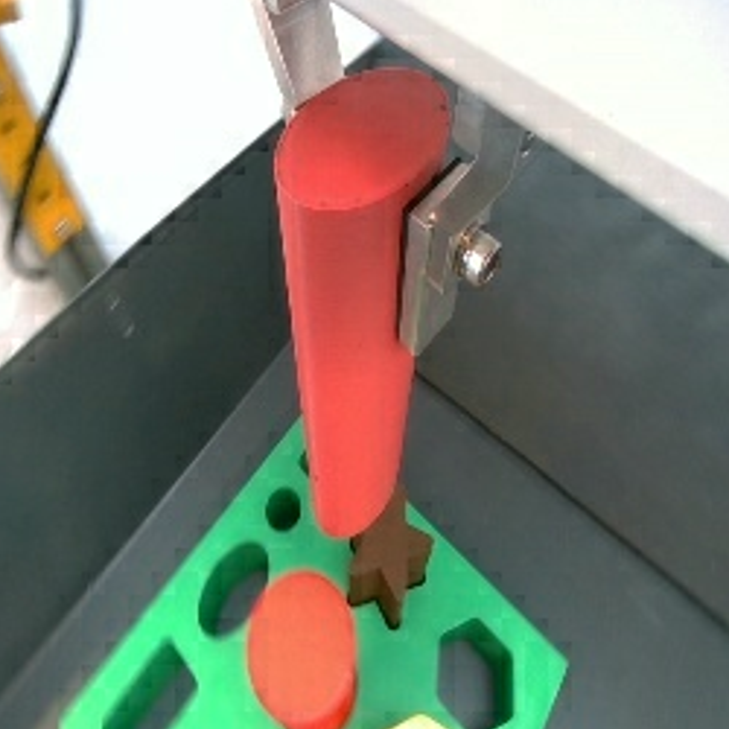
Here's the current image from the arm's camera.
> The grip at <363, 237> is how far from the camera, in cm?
11.1
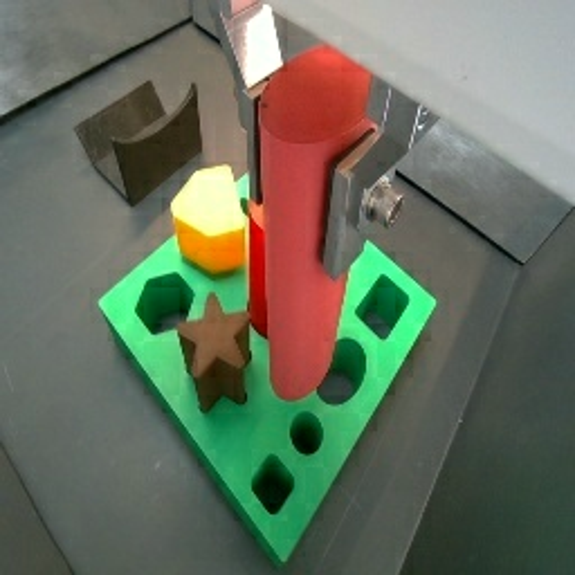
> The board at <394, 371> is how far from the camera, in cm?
30.9
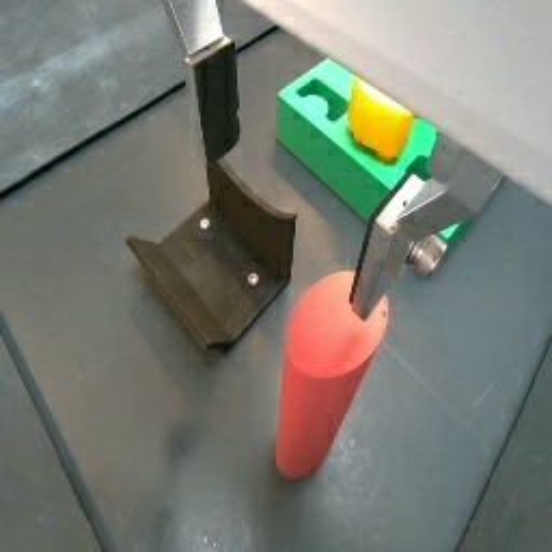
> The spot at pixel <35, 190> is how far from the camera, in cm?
39.3
